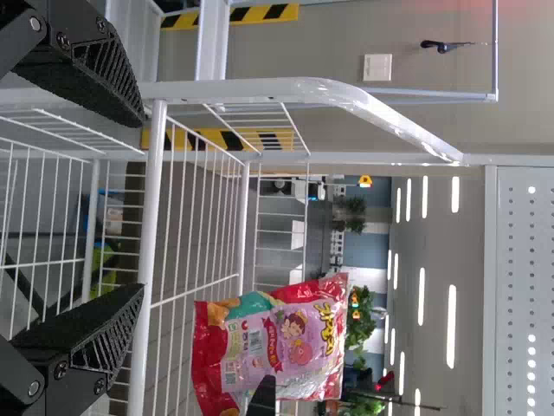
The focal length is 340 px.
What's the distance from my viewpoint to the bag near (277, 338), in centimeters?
The depth of the bag near (277, 338) is 40.3cm.

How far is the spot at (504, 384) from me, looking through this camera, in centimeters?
The camera is separated from the spot at (504, 384) by 43.7cm.

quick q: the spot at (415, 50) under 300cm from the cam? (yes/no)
Yes

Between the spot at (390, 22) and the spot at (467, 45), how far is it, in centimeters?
As the crow flies, the spot at (467, 45) to the spot at (390, 22) is 33.6cm.

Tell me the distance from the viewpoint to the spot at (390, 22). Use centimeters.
Seen from the camera, the spot at (390, 22) lies at a depth of 150.8cm.

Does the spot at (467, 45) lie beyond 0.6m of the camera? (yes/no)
Yes

